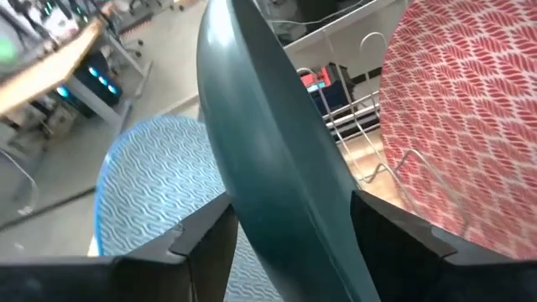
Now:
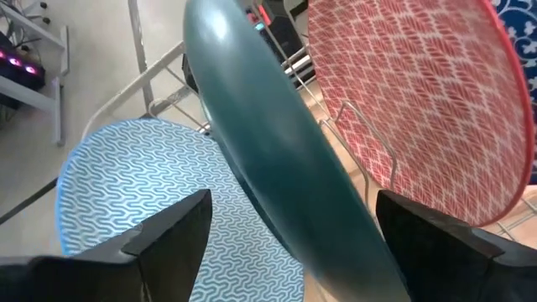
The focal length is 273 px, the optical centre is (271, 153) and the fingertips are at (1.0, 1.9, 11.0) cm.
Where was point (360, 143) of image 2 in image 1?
[418, 200]
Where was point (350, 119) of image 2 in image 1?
[410, 172]
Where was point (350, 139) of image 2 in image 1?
[406, 194]
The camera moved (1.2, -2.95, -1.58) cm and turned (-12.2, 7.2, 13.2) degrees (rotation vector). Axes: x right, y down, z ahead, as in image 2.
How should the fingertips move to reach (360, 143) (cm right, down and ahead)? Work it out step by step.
Same point in image 1: (418, 200)
Lens distortion: small
With the camera's turn undone = (418, 200) rotated by (12.2, -7.2, -13.2) degrees = (376, 112)
Disparity in y = 112 - 143 = -31 px
Pixels from centre = 112 - 153 = -41 px
Depth = (focal length · move down - pixels from centre · move ahead) / disparity = (273 · (-2.95) - (-41) · (-1.58)) / (-31) = (-805.35 - 64.78) / (-31) = -870.13 / (-31) = 28.1 cm
Right of the camera = (x - centre x) · depth / focal length = (360 - 271) · 28.1 / 273 = 9.2 cm
Down from the camera = (y - centre y) · depth / focal length = (143 - 153) · 28.1 / 273 = -1.0 cm
From the fingertips = (right, down, depth) - fingertips = (9.2, -1.0, 28.1) - (1.0, 1.9, 11.0) = (8.2, -2.9, 17.1) cm
Between the fingers? no
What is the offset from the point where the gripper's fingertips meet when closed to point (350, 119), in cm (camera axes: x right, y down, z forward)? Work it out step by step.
Same point in image 1: (410, 172)
Lens distortion: small
With the camera's turn undone = (410, 172) rotated by (12.2, -7.2, -13.2) degrees = (366, 87)
Disparity in y = 87 - 119 = -32 px
Pixels from centre = 87 - 153 = -66 px
Depth = (focal length · move down - pixels from centre · move ahead) / disparity = (273 · (-2.95) - (-66) · (-1.58)) / (-32) = (-805.35 - 104.28) / (-32) = -909.63 / (-32) = 28.4 cm
Right of the camera = (x - centre x) · depth / focal length = (350 - 271) · 28.4 / 273 = 8.2 cm
Down from the camera = (y - centre y) · depth / focal length = (119 - 153) · 28.4 / 273 = -3.5 cm
From the fingertips = (right, down, depth) - fingertips = (8.2, -3.5, 28.4) - (1.0, 1.9, 11.0) = (7.2, -5.4, 17.4) cm
Between the fingers? no
